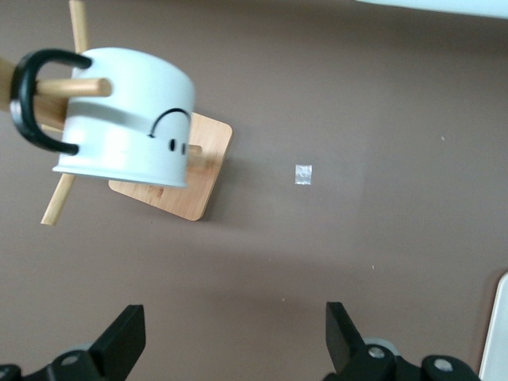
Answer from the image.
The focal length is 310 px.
1. Robot: what's my move to the cup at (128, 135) in my own frame, on all axes?
7 cm to the left, 10 cm up, 5 cm forward.
2. In the tool frame, what is the left/right and up/down move toward the black handle?
12 cm to the left, 12 cm up.
3. i need the depth for the black handle
17 cm.
